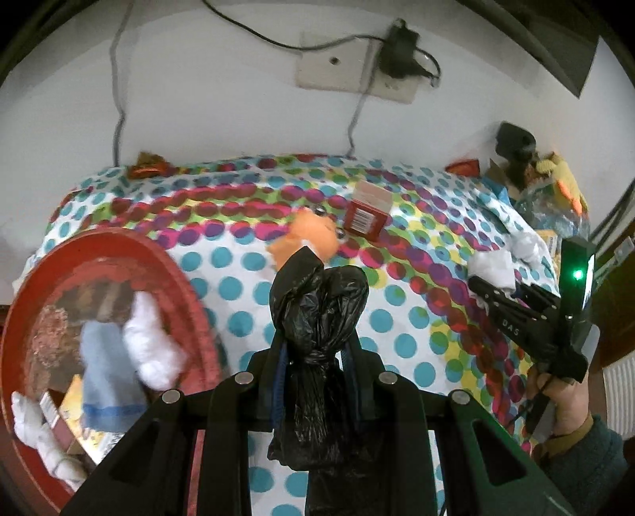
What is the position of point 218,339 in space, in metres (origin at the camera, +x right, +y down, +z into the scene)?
(-0.083, 0.060, 0.191)

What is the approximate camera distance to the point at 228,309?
207 millimetres

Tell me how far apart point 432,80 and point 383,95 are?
0.078 meters

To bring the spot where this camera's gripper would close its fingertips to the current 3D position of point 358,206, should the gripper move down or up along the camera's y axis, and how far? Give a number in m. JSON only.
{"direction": "up", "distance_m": 0.099}

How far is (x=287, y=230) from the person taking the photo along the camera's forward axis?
26.4cm

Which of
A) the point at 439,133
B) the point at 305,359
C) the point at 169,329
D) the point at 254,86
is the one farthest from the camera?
the point at 439,133

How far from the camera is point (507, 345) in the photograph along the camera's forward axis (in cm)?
22.0

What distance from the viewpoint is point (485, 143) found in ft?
1.141

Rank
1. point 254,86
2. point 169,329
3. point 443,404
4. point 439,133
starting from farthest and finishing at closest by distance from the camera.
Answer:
point 439,133, point 254,86, point 169,329, point 443,404

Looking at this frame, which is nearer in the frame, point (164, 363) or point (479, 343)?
point (164, 363)

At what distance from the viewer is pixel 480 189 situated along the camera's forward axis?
391 millimetres

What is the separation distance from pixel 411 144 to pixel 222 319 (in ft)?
1.263

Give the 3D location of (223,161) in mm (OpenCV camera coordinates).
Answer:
(-139, -161, 321)

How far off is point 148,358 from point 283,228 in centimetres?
18.9

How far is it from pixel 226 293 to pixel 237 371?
0.239ft

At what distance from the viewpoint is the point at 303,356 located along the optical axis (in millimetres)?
101

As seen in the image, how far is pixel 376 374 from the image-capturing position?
0.080 metres

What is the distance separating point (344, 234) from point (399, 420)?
23.2 centimetres

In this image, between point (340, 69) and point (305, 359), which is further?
point (340, 69)

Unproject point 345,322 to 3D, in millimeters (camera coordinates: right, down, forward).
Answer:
(13, 23, 104)

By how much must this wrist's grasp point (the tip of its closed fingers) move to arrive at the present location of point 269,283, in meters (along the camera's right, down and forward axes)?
(-0.044, -0.022, 0.096)

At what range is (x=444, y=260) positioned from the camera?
0.903ft

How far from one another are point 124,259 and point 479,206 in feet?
1.777

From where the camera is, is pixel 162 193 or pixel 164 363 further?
pixel 162 193

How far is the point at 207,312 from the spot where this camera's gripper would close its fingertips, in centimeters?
12.1

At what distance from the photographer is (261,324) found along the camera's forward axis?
0.670 feet

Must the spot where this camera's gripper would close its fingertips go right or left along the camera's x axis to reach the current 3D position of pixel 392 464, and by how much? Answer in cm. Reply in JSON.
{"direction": "right", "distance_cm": 1.9}
